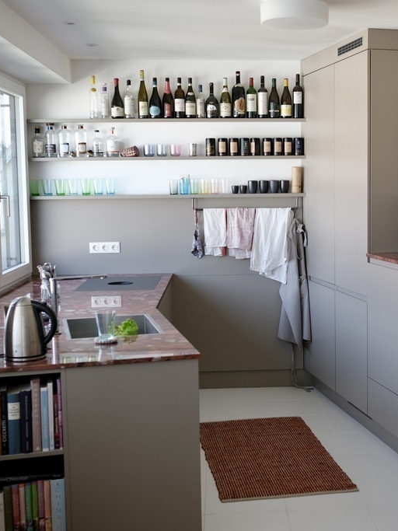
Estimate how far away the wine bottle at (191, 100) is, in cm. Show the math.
Edges: (190, 77), (191, 118)
Real size ~ 30.4 cm
Size in pixels = sqrt((191 - 190)**2 + (118 - 77)**2) = 41 px
Focal length ~ 770 px
Depth = focal length * real size / size in pixels = 770 * 30.4 / 41 = 570.9 cm
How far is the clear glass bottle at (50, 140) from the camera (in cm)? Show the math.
Edges: (49, 122), (52, 157)
Real size ~ 25.9 cm
Size in pixels = sqrt((52 - 49)**2 + (157 - 122)**2) = 35 px
Depth = focal length * real size / size in pixels = 770 * 25.9 / 35 = 569.8 cm
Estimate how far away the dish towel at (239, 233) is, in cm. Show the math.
Edges: (241, 207), (240, 259)
Real size ~ 39.4 cm
Size in pixels = sqrt((241 - 240)**2 + (259 - 207)**2) = 52 px
Depth = focal length * real size / size in pixels = 770 * 39.4 / 52 = 583.4 cm
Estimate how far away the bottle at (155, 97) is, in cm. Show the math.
Edges: (155, 77), (155, 118)
Real size ~ 30.7 cm
Size in pixels = 118 - 77 = 41 px
Depth = focal length * real size / size in pixels = 770 * 30.7 / 41 = 576.6 cm
